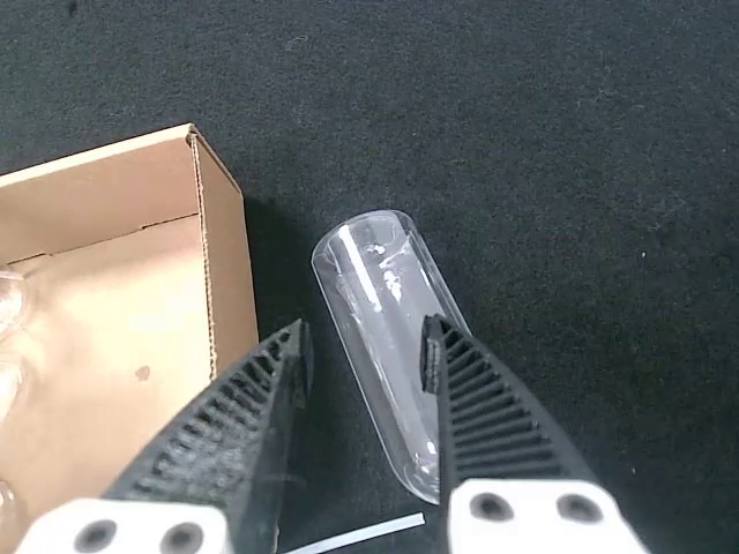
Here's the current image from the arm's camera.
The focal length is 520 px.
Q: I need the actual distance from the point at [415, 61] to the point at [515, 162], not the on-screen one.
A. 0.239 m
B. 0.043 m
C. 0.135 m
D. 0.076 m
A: D
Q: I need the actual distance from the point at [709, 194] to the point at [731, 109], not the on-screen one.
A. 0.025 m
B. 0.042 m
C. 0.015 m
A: B
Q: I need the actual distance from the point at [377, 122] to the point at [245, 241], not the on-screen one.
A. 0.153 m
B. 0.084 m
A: B
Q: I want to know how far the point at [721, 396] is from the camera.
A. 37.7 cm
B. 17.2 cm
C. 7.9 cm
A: B
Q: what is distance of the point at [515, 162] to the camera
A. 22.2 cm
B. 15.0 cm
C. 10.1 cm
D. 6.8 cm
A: A
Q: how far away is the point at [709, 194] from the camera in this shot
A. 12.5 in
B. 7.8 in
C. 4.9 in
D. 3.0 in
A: B
